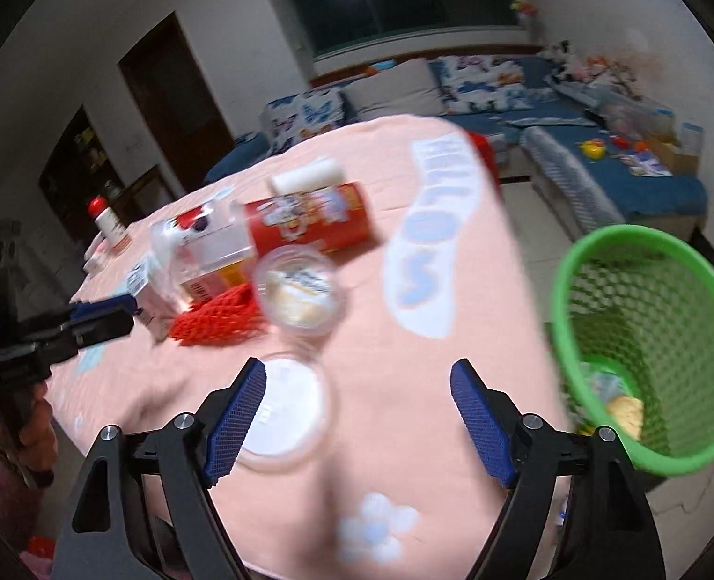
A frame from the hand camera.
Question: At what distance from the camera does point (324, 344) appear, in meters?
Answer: 0.206m

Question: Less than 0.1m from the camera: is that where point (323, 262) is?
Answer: No

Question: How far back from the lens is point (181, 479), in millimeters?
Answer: 49mm

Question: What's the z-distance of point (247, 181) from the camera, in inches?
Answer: 22.3in

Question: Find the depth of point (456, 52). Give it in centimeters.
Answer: 168.2cm

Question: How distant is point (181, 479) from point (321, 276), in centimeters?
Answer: 17.4cm

